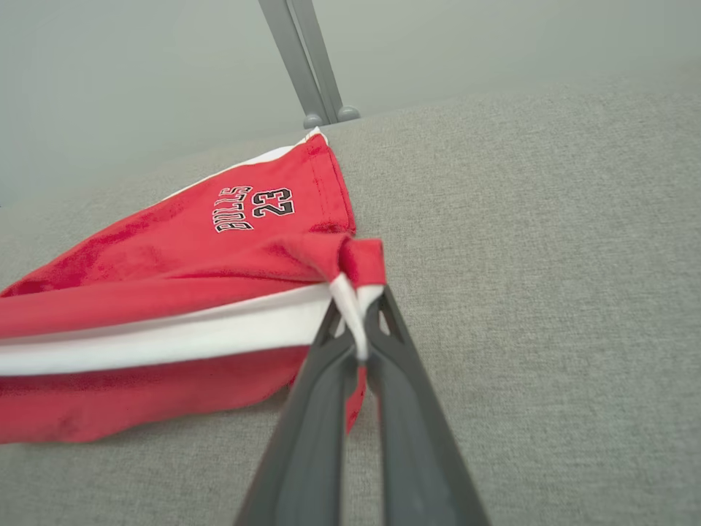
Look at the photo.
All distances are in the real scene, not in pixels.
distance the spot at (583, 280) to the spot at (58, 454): 32.0cm
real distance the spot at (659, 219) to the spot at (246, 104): 64.6cm
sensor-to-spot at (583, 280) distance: 19.0cm
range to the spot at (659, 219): 20.0cm
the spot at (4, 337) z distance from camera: 16.1cm
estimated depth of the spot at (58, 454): 21.2cm
